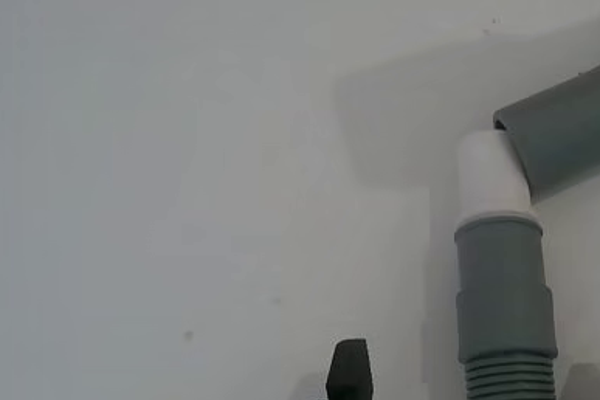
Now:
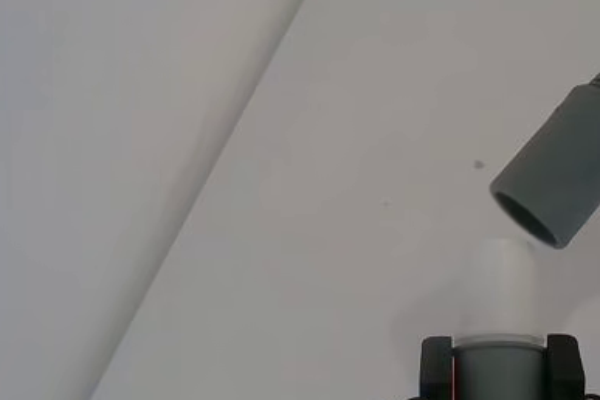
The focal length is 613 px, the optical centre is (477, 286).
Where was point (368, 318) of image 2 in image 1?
[193, 67]
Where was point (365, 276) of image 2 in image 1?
[202, 15]
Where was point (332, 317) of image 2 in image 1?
[143, 53]
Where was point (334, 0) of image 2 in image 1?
out of view
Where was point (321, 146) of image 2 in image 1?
out of view
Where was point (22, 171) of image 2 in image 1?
out of view
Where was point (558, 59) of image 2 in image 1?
out of view
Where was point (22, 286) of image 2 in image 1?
out of view
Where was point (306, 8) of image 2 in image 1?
out of view
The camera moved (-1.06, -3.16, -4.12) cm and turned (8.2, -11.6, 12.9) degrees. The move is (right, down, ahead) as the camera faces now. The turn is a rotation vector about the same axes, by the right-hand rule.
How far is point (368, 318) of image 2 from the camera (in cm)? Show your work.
Same point in image 1: (193, 67)
Lens distortion: small
Without the rotation = (193, 67) rotated by (-8.2, 11.6, -12.9) degrees = (311, 221)
Disparity in y = 221 - 318 = -97 px
Pixels from centre = 221 - 286 = -65 px
Depth = (focal length × move down - pixels from centre × move ahead) / disparity = (613 × (-3.16) - (-65) × (-4.12)) / (-97) = (-1937.08 - 267.8) / (-97) = -2204.88 / (-97) = 22.7 cm
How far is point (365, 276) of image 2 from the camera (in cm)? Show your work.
Same point in image 1: (202, 15)
Lens distortion: small
Without the rotation = (202, 15) rotated by (-8.2, 11.6, -12.9) degrees = (311, 175)
Disparity in y = 175 - 276 = -101 px
Pixels from centre = 175 - 286 = -111 px
Depth = (focal length × move down - pixels from centre × move ahead) / disparity = (613 × (-3.16) - (-111) × (-4.12)) / (-101) = (-1937.08 - 457.32) / (-101) = -2394.4 / (-101) = 23.7 cm
